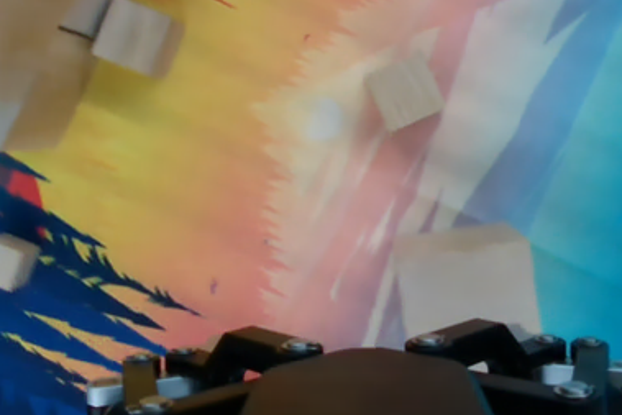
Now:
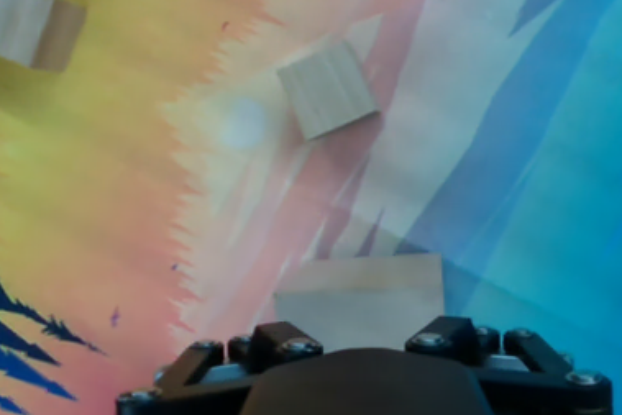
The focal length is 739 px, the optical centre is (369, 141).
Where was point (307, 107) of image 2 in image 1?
[391, 105]
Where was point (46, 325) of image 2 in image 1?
[151, 295]
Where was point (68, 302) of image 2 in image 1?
[170, 274]
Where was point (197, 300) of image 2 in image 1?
[286, 270]
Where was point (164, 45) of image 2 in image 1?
[253, 53]
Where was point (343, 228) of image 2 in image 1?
[409, 205]
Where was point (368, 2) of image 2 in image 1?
[427, 17]
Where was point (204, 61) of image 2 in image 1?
[288, 67]
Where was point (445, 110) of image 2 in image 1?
[492, 106]
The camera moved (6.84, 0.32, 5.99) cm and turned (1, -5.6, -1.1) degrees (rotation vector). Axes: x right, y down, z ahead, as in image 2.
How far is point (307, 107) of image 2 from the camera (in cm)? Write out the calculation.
Same point in image 1: (391, 105)
Lens distortion: small
With the camera's turn undone = (391, 105) rotated by (-1, 5.6, 1.1) degrees = (464, 119)
Shift in x = 464 - 307 = 157 px
Pixels from centre = 464 - 369 = 95 px
Depth = (focal length · move right - pixels from centre · move ahead) / shift = (739 · 6.84 - 95 · 5.99) / 157 = (5054.76 - 569.05) / 157 = 4485.71 / 157 = 28.6 cm
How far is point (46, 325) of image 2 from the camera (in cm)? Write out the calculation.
Same point in image 1: (151, 295)
Lens distortion: small
With the camera's turn undone = (151, 295) rotated by (-1, 5.6, 1.1) degrees = (224, 301)
Shift in x = 224 - 46 = 178 px
Pixels from centre = 224 - 369 = -145 px
Depth = (focal length · move right - pixels from centre · move ahead) / shift = (739 · 6.84 - (-145) · 5.99) / 178 = (5054.76 - (-868.55)) / 178 = 5923.31 / 178 = 33.3 cm
